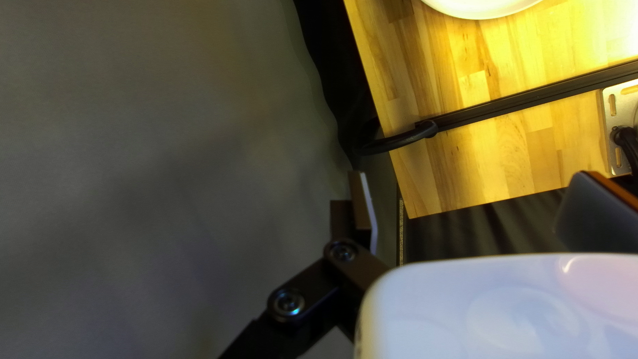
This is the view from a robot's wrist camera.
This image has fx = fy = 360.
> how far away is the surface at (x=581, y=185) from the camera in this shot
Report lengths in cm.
13.7 centimetres
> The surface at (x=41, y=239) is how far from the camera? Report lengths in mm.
195 millimetres
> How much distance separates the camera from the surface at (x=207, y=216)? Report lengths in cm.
29.3 centimetres
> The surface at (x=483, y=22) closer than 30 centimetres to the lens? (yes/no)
no
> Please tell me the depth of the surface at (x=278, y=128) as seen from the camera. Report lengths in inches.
15.8 inches
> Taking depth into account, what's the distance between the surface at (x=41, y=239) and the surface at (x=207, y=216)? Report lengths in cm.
11.5 centimetres
